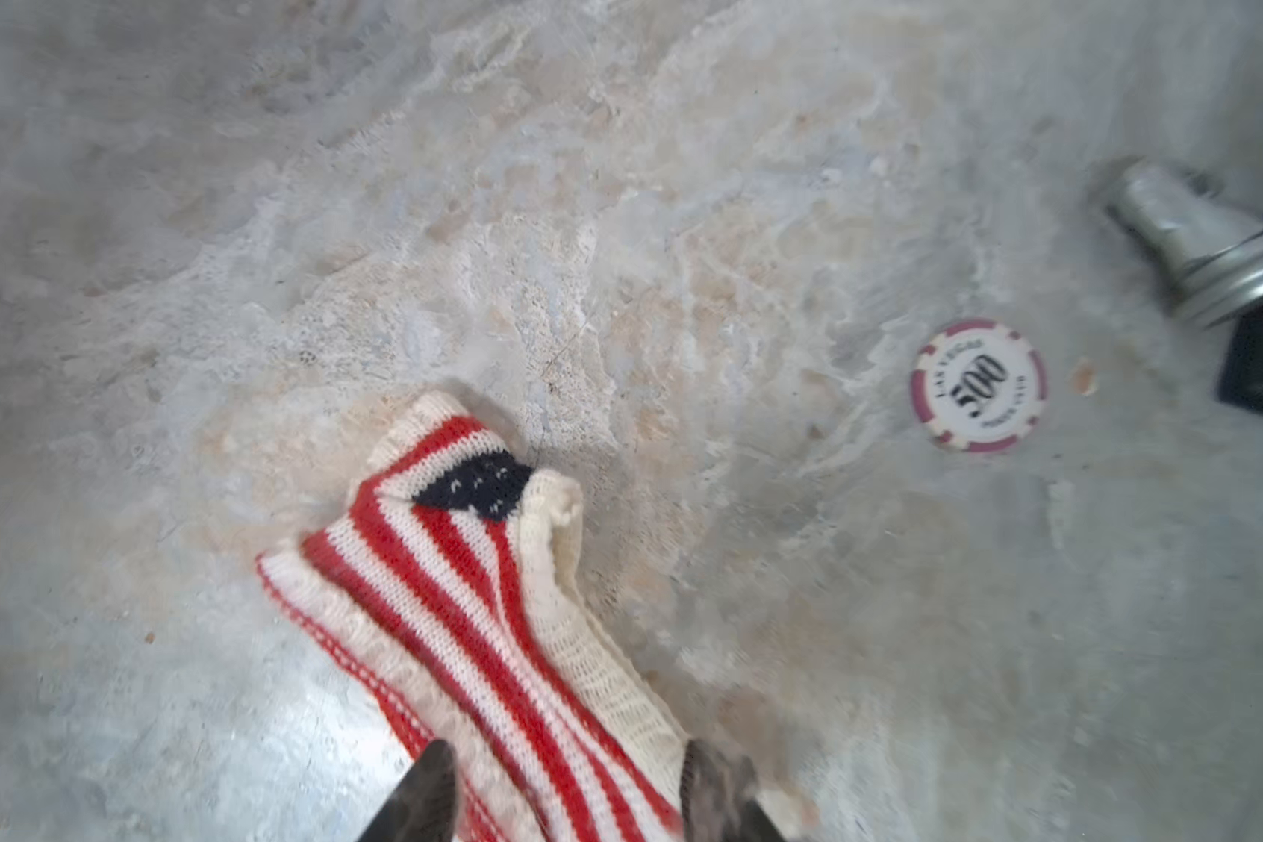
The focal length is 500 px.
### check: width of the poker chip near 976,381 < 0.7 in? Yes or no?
no

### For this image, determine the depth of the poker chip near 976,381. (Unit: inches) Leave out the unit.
6.4

